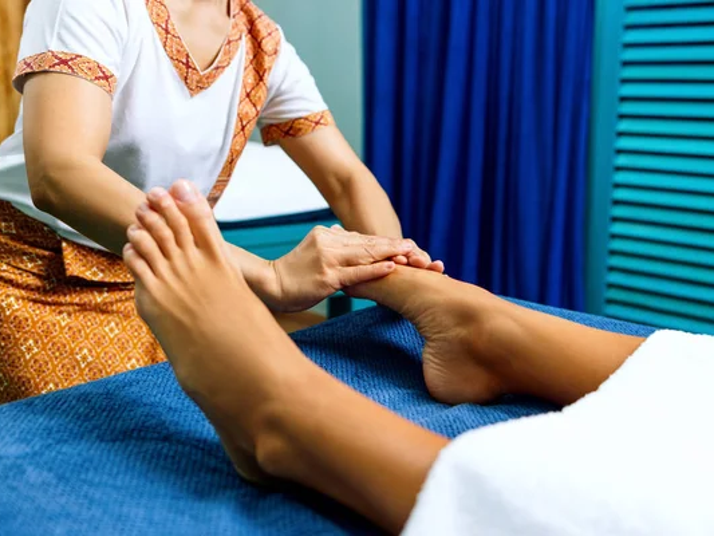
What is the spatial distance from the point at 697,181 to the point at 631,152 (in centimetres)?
21

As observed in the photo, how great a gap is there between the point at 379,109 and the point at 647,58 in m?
0.80

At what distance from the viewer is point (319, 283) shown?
1247 millimetres

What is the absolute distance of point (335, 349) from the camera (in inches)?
50.3

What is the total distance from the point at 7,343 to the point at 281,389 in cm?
77

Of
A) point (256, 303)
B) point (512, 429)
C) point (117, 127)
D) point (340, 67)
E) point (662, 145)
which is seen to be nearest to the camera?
point (512, 429)

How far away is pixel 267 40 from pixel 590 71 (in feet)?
3.65

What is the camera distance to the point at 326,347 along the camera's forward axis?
1.28 m

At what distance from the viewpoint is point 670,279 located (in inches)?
91.8

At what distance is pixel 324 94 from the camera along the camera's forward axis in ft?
10.2

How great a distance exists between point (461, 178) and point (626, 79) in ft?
1.80

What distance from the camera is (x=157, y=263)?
37.3 inches

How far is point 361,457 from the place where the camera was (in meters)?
0.77

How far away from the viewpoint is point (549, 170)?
7.93 ft

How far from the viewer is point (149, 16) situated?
1.37 metres

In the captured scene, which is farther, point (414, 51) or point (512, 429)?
point (414, 51)

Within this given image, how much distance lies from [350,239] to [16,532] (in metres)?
0.67

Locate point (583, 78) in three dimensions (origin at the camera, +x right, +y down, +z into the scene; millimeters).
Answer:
(605, -507, 2336)

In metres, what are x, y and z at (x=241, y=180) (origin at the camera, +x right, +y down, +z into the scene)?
(-0.29, -0.22, 2.24)

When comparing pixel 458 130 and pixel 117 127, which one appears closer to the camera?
pixel 117 127

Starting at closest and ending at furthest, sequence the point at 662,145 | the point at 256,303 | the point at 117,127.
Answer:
the point at 256,303
the point at 117,127
the point at 662,145

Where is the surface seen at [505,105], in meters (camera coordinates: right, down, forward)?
(0.42, -0.46, 2.46)

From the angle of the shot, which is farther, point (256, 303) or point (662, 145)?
point (662, 145)
